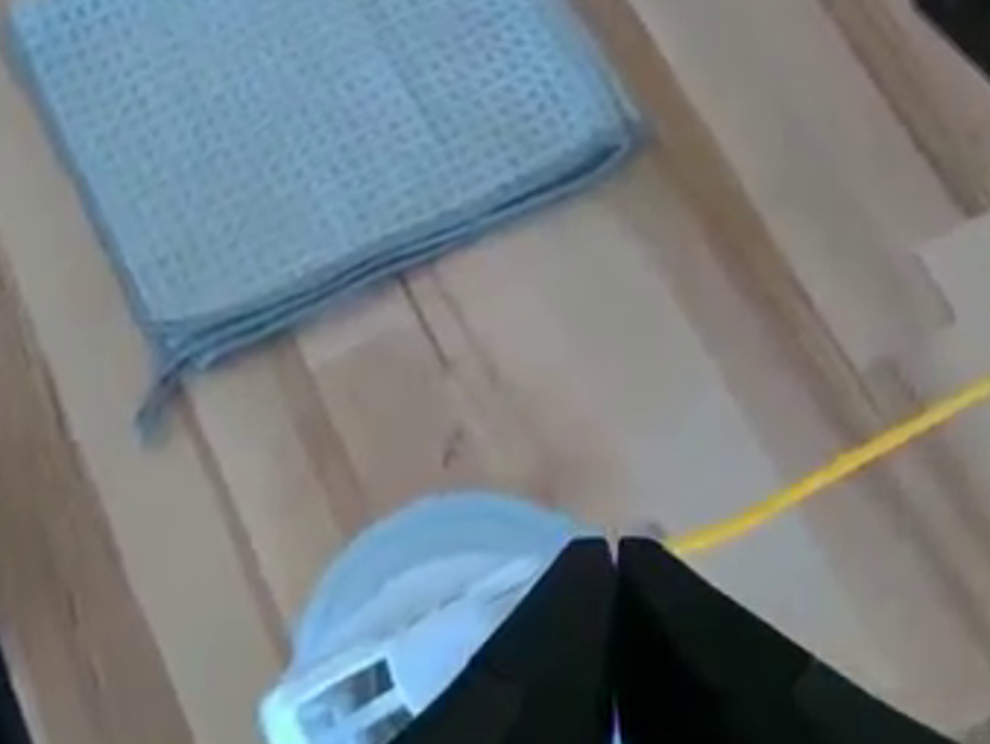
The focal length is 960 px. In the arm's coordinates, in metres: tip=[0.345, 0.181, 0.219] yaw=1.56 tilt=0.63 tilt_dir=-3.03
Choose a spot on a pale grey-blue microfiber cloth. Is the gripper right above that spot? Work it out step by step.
Pale grey-blue microfiber cloth: at (317, 106)
Going straight down, the gripper lands at: (615, 656)
Offset right in the image ≈ -0.111 m
Offset up in the image ≈ 0.205 m
Image right, in the arm's axes = (cos(yaw), sin(yaw)) = (cos(1.56), sin(1.56)) = (0.011, 1.000)
Image up, in the arm's axes = (-sin(yaw), cos(yaw)) = (-1.000, 0.011)
Move = offset right × image right + offset up × image up = -0.111 × (0.011, 1.000) + 0.205 × (-1.000, 0.011) = (-0.206, -0.109) m
Goal = tip + move = (0.345, 0.181) + (-0.206, -0.109) = (0.139, 0.072) m
Distance to move = √((-0.206)² + (-0.109)²) = 0.233 m
Lined up (within 0.02 m)? 0.233 ≥ 0.02, so no
